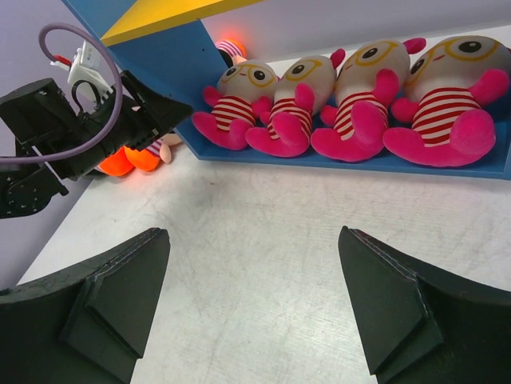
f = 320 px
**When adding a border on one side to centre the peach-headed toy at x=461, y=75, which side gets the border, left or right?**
right

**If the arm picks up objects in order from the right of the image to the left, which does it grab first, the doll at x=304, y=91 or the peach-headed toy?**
the peach-headed toy

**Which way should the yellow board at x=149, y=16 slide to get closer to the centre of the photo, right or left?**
right

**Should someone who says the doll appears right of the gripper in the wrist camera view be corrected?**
no

